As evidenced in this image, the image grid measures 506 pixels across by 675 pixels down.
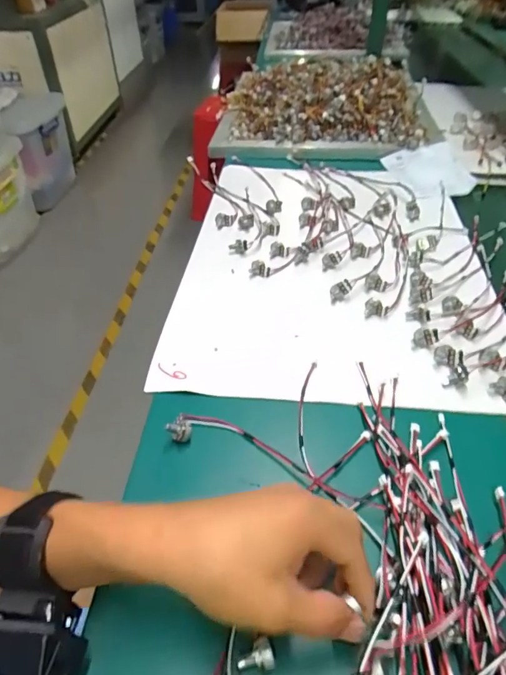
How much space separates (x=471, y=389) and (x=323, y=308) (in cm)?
16.9

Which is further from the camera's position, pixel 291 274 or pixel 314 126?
pixel 314 126

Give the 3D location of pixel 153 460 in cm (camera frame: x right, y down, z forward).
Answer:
(-8.0, 10.0, 36.3)

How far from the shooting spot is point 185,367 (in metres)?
0.432

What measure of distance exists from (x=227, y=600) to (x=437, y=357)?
291 millimetres

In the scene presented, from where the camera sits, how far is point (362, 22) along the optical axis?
128.4cm

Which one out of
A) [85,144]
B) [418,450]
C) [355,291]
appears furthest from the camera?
[85,144]

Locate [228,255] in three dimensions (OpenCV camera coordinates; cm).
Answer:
(-3.2, -10.5, 57.6)

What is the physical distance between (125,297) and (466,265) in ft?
4.406

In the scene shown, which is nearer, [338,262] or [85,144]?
[338,262]

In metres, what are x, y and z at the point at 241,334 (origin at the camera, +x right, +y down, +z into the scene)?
(-0.012, -0.003, 0.465)

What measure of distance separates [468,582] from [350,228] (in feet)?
1.424

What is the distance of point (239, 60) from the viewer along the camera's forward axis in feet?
6.894

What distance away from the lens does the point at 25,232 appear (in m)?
1.867

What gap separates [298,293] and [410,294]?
0.399ft

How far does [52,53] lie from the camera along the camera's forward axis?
2039 millimetres

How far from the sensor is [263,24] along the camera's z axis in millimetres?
1787

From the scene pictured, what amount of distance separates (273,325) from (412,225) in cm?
28.3

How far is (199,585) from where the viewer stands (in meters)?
0.218

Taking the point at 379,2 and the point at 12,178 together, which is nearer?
the point at 379,2

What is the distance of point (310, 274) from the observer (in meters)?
0.539

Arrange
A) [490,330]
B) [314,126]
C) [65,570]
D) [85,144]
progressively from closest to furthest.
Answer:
[65,570], [490,330], [314,126], [85,144]

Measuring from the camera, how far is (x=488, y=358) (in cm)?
41.2
